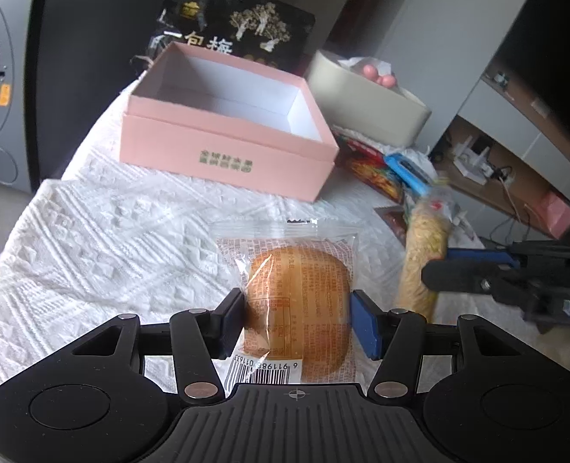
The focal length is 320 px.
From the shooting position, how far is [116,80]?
1.909ft

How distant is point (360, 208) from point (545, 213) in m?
2.36

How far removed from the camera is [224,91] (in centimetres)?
40.4

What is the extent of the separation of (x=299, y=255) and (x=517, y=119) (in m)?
1.58

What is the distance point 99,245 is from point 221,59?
11.86 inches

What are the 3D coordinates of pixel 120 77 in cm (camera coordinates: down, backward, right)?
(-32.9, -57.7, -36.0)

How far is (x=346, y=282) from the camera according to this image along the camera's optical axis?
14.2 cm

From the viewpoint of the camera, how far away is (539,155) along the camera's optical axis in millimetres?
1304

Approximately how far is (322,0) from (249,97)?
610 mm

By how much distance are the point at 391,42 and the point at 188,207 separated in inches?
41.49

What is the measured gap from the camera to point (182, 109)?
239mm

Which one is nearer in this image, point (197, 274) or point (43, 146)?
point (197, 274)

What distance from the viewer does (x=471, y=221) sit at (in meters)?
1.60

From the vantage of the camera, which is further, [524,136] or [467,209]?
[467,209]

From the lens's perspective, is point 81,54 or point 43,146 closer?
point 81,54

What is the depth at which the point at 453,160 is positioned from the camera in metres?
1.61

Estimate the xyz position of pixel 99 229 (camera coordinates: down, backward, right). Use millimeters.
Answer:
(0, -200, -129)

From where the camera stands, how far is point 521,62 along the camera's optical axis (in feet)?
3.55

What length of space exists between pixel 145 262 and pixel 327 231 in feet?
0.40

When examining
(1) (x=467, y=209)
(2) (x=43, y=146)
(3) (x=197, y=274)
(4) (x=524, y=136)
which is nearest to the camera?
(3) (x=197, y=274)

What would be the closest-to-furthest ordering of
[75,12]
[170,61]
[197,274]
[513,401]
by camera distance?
[513,401] → [197,274] → [170,61] → [75,12]

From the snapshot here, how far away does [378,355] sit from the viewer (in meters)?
0.10

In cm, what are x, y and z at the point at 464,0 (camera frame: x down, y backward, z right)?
(-82.7, -80.4, 64.1)
